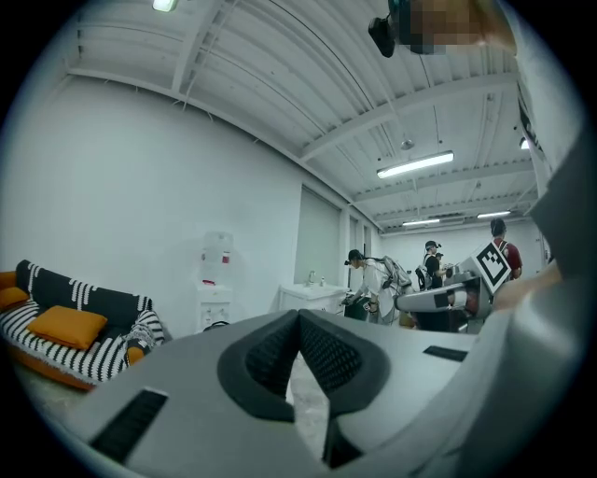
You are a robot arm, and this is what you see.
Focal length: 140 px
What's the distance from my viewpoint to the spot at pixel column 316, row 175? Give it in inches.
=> The estimated depth of the spot at pixel column 316, row 175 from the camera is 96.5 inches.
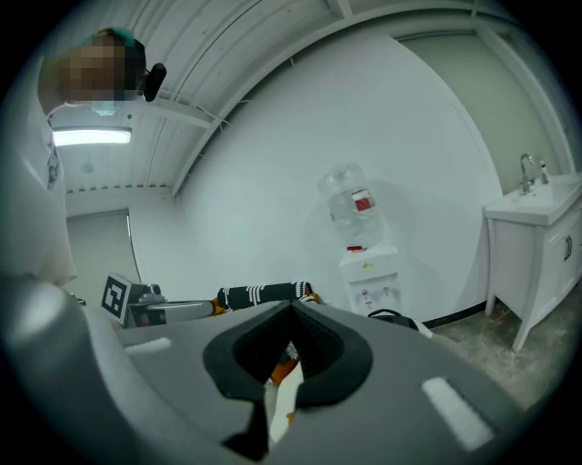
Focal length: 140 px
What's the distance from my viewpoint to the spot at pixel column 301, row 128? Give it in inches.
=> The estimated depth of the spot at pixel column 301, row 128 from the camera is 38.9 inches.
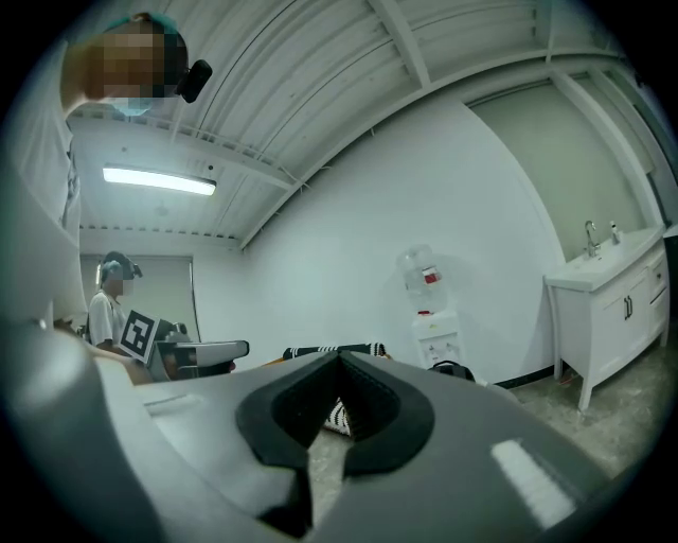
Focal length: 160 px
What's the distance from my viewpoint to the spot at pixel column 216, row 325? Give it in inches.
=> The estimated depth of the spot at pixel column 216, row 325 from the camera is 93.5 inches.
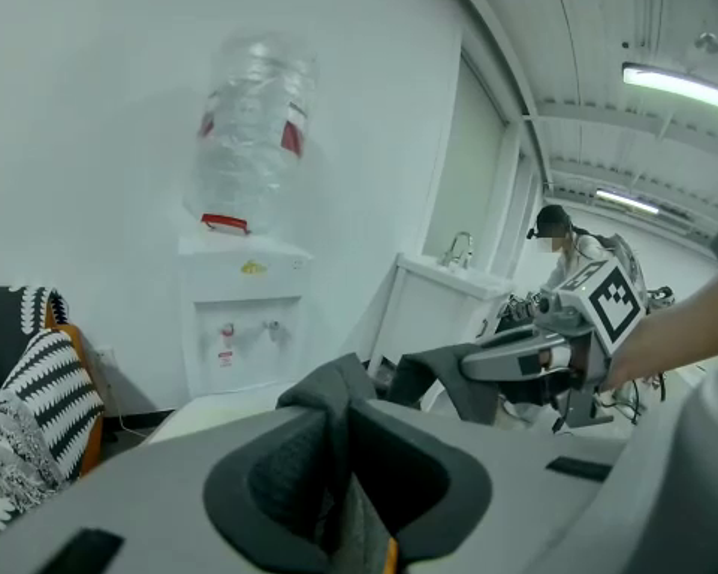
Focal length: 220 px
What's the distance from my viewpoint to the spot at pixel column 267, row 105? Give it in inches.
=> The estimated depth of the spot at pixel column 267, row 105 from the camera is 14.0 inches.
